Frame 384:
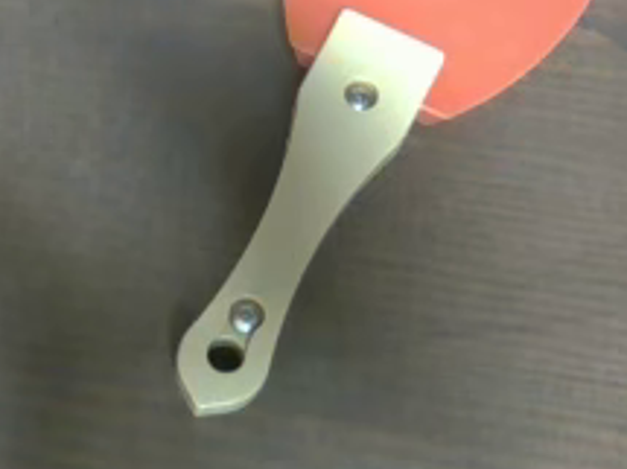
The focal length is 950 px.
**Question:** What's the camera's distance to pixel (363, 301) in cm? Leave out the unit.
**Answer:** 28.3

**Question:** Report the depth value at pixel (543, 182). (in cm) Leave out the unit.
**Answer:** 30.6

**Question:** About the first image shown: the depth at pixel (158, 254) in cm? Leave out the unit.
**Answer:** 27.7

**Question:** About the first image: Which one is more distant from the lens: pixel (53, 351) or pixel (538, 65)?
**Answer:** pixel (538, 65)

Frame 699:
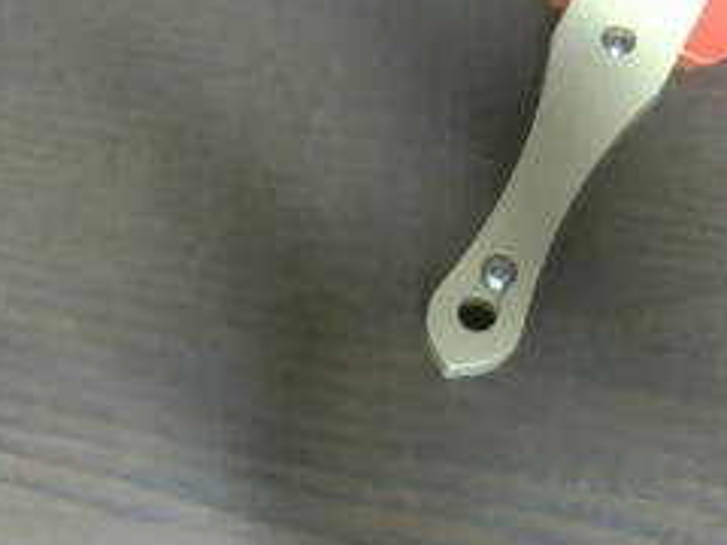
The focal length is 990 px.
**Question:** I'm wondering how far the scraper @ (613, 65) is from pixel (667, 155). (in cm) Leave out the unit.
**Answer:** 3.1

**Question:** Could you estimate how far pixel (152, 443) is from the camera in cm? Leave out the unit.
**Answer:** 26.2

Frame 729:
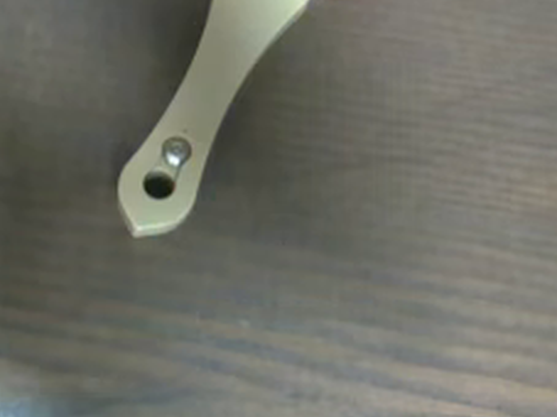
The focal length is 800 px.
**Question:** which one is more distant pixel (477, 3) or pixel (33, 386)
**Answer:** pixel (477, 3)

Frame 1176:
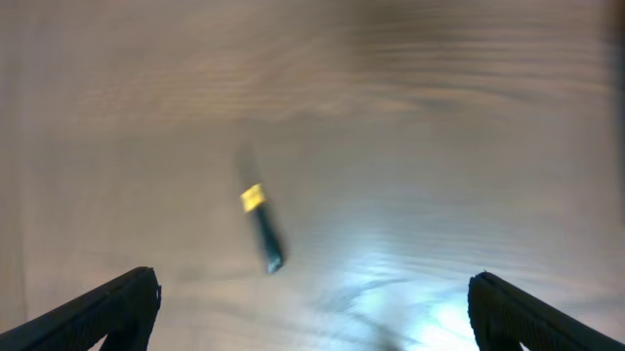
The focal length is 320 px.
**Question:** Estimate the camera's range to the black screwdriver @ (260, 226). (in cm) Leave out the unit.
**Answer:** 38.4

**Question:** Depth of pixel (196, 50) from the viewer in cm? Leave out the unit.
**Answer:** 39.9

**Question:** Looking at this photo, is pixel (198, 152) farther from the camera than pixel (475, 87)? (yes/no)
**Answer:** yes

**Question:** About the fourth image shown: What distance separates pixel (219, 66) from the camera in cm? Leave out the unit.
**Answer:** 39.2

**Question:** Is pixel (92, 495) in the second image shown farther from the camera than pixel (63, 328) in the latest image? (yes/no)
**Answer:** yes

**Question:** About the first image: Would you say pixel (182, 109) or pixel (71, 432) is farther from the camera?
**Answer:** pixel (182, 109)

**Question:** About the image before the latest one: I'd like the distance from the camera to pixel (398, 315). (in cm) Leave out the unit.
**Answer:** 27.6

